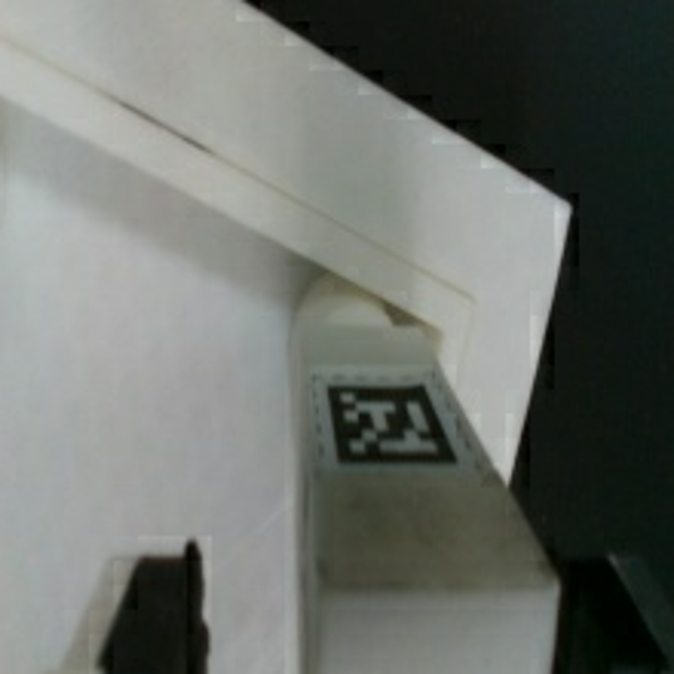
depth difference (the spot at pixel (121, 200) farther than the spot at pixel (215, 102)): 3 centimetres
depth difference (the spot at pixel (629, 375) farther than the spot at pixel (537, 231)): 4 centimetres
nearest pick (the spot at pixel (605, 525), the spot at pixel (470, 396)): the spot at pixel (470, 396)
range to the spot at pixel (194, 117): 11 centimetres
distance the spot at pixel (215, 102) to the spot at pixel (629, 375): 15 centimetres
